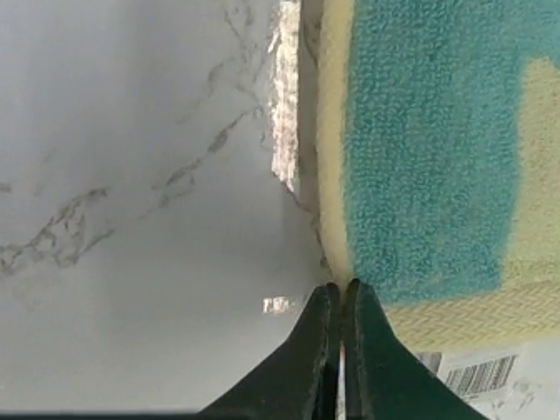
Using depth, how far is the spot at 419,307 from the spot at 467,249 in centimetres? Around 1.8 cm, point to point.
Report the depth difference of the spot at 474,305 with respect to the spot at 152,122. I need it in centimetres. Looks like 2.8 cm.
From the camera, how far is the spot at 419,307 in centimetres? Somewhere near 15.7 cm.
